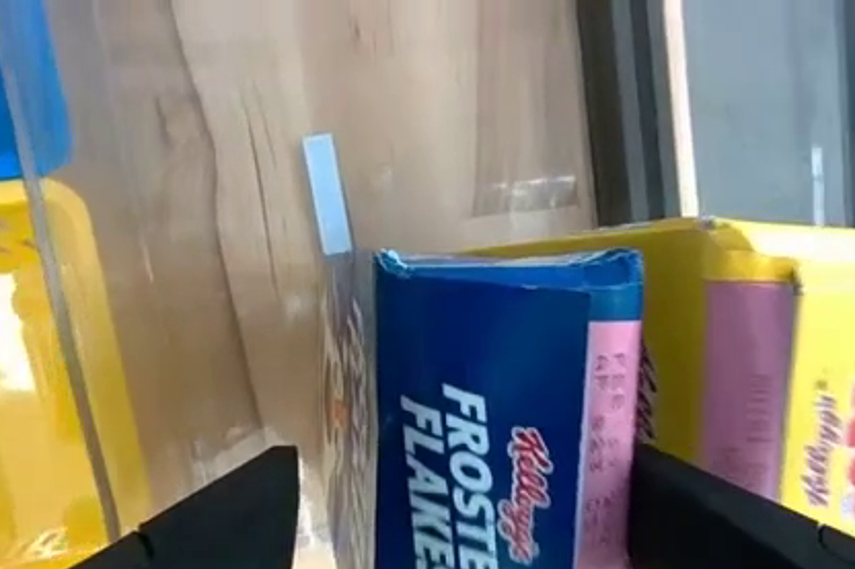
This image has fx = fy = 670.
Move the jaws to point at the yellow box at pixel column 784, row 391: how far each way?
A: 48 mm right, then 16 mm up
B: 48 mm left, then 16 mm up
A
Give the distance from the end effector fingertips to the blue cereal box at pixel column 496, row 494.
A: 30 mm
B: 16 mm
B
